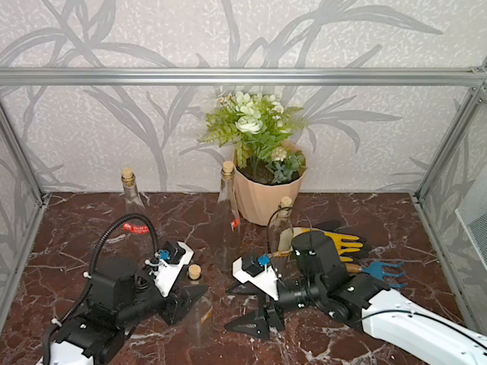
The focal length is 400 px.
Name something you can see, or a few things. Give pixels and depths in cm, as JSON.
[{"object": "pink flower pot", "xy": [258, 203], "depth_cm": 105.7}, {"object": "green artificial plant", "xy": [261, 129], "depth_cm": 96.4}]
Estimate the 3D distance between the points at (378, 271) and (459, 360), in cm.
60.2
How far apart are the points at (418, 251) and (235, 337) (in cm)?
56.3
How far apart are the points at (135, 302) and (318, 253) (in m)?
0.304
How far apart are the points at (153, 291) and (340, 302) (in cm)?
30.4
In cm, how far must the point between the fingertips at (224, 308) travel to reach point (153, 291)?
14.3
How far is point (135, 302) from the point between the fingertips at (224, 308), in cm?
17.2
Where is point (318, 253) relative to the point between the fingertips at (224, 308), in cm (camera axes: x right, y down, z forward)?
14.2, -10.9, -11.7
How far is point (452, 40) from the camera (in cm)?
91.9
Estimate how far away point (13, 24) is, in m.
0.887
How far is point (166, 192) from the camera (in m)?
1.254
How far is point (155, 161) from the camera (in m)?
1.187
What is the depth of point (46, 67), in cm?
95.7
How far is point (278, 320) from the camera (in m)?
0.677
